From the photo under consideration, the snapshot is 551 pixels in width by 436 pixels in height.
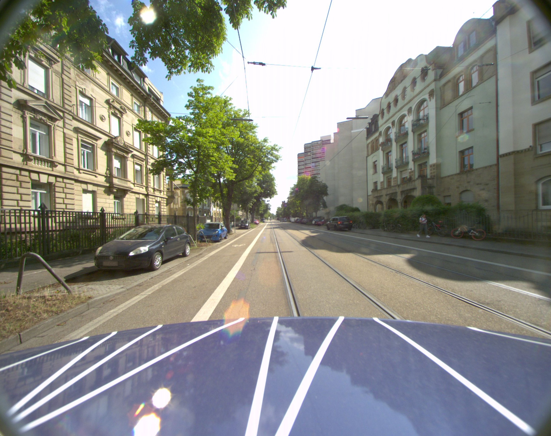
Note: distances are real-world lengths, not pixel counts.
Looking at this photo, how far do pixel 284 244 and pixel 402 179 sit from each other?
21.6 metres

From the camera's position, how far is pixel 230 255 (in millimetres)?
9397

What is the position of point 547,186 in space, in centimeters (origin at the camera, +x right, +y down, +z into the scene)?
(1779, -221, 1270)

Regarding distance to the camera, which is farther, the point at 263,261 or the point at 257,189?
the point at 257,189

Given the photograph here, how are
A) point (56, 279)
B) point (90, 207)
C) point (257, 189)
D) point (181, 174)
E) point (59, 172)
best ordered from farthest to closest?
point (257, 189), point (90, 207), point (59, 172), point (181, 174), point (56, 279)

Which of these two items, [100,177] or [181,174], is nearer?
[181,174]

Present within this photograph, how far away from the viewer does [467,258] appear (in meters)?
7.47

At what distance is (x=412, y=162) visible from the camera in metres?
22.9

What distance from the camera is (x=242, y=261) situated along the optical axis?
307 inches

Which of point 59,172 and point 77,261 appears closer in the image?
point 77,261

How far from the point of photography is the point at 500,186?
14576 millimetres

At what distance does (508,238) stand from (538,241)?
5.02 feet

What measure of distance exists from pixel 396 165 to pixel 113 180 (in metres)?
32.1

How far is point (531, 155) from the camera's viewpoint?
511 inches

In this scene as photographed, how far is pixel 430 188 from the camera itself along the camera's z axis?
1968 centimetres

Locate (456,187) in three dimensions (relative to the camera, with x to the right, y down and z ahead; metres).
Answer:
(16.83, -3.05, 18.11)

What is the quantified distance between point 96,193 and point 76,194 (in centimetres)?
169

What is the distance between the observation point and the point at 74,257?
8.37m

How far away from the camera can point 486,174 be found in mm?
15585

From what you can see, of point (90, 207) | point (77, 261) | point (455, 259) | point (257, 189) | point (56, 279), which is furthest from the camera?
point (257, 189)

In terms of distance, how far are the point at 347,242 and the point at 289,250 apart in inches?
194

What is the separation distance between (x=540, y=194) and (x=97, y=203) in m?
32.6

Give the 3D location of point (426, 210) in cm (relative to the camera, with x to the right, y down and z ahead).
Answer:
(1126, -73, 1455)
